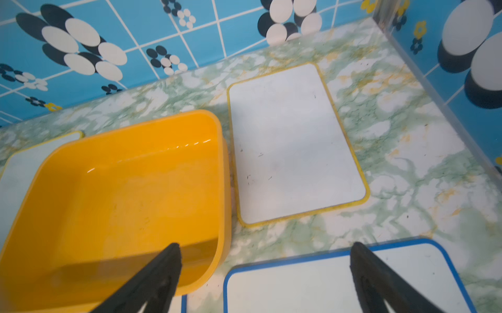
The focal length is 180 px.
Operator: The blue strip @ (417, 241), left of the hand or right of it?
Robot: right
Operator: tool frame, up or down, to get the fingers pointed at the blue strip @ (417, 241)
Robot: down
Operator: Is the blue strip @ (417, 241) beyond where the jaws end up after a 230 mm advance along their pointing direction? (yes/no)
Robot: no
